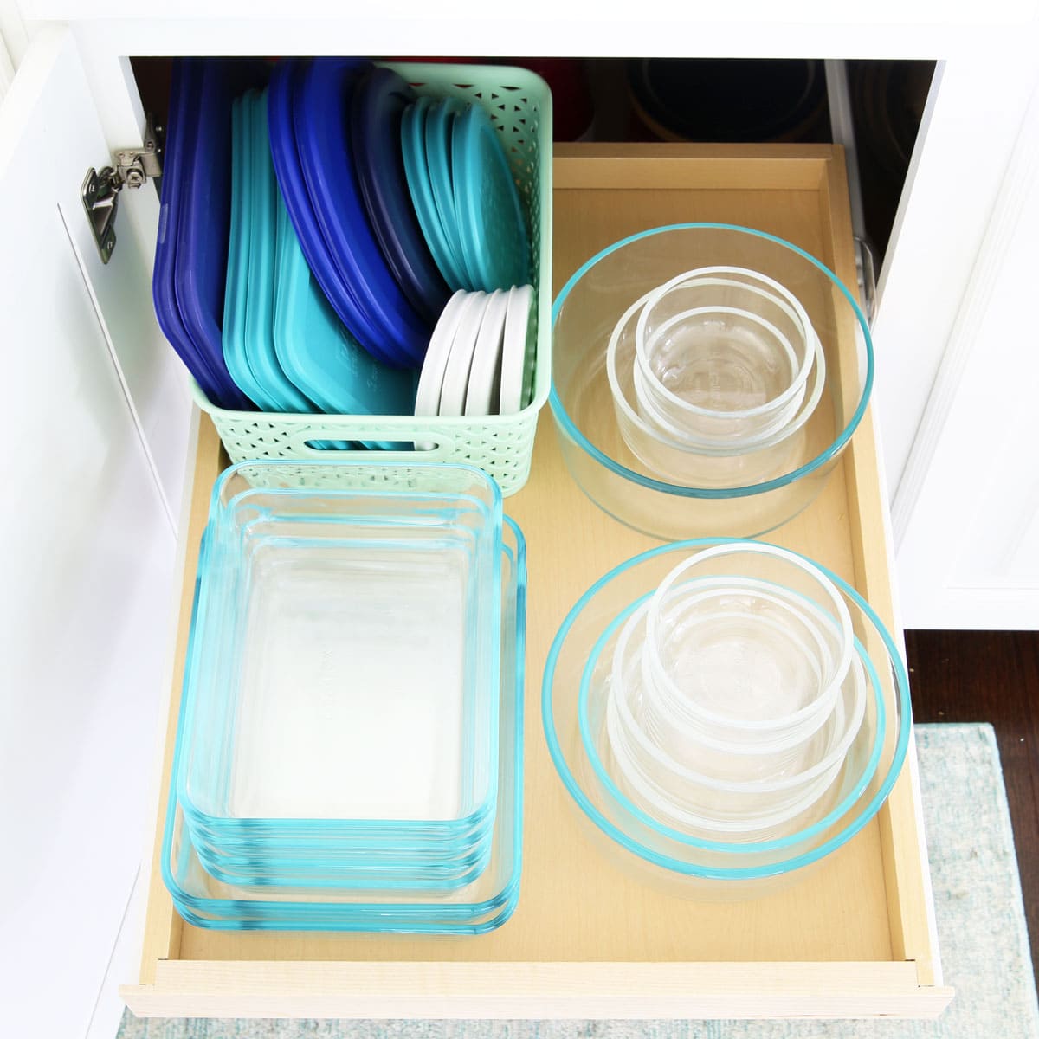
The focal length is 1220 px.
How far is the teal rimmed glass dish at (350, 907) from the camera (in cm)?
69.0
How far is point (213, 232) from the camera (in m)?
0.77
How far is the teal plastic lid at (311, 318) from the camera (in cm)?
76.3
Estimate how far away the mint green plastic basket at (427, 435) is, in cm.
77.9
